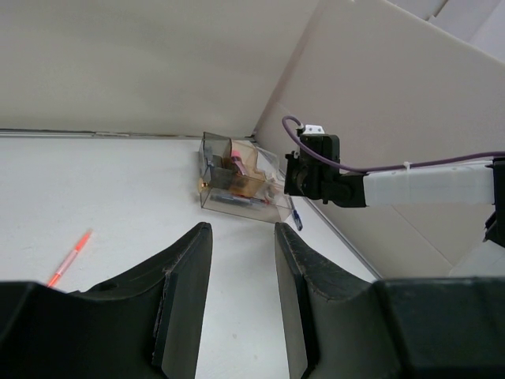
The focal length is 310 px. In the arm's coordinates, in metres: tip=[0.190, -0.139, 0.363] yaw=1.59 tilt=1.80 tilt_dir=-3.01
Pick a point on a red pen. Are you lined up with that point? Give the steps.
Red pen: at (72, 254)
Going straight down, the gripper lands: below the image
Gap right in the image ≈ -0.137 m
Gap up in the image ≈ 0.219 m
Image right, in the arm's axes = (cos(yaw), sin(yaw)) = (cos(1.59), sin(1.59)) = (-0.019, 1.000)
Image up, in the arm's axes = (-sin(yaw), cos(yaw)) = (-1.000, -0.019)
Move = gap right * image right + gap up * image up = -0.137 * (-0.019, 1.000) + 0.219 * (-1.000, -0.019) = (-0.216, -0.141) m
Goal = tip + move = (0.190, -0.139) + (-0.216, -0.141) = (-0.026, -0.280) m
Length of the move = sqrt((-0.216)^2 + (-0.141)^2) = 0.258 m
Lined up (within 0.02 m)? 0.258 >= 0.02, so no
